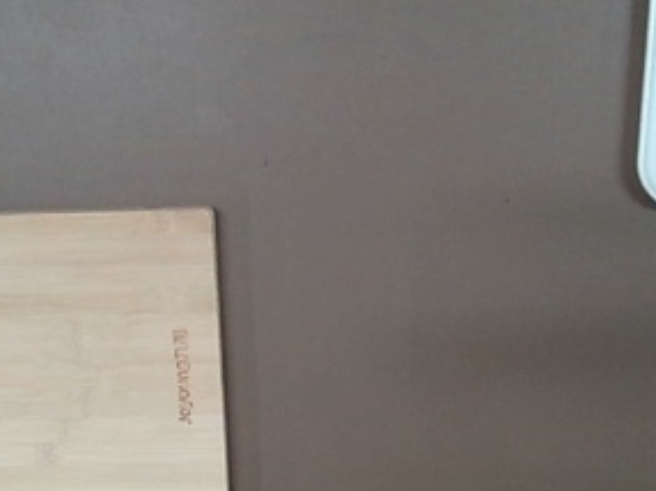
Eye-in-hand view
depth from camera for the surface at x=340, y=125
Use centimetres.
Roughly 60.8 centimetres.

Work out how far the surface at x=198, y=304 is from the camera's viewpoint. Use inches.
24.2 inches from the camera.

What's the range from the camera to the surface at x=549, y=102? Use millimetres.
Estimated at 606 millimetres.

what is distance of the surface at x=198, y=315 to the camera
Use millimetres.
The surface at x=198, y=315 sits about 616 millimetres away.

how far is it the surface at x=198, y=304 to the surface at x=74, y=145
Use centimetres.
Best guess: 13.8 centimetres.

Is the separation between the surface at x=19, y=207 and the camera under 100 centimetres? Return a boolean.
true

